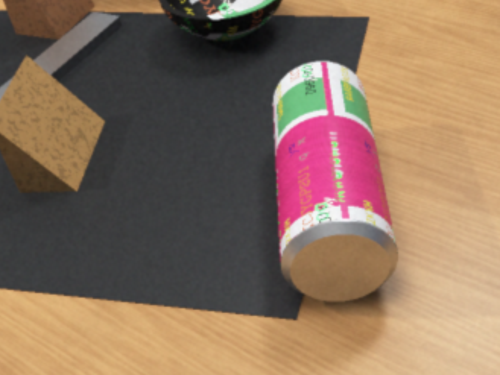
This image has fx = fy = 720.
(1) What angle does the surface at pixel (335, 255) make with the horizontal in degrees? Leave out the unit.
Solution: 90
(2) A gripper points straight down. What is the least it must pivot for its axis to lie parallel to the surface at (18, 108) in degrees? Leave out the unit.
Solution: 34
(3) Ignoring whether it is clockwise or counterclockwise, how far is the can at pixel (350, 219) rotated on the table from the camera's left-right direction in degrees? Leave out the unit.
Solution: 90
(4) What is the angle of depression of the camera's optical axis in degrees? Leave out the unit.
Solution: 41
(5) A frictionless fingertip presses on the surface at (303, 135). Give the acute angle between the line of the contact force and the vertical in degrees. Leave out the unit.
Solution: 25
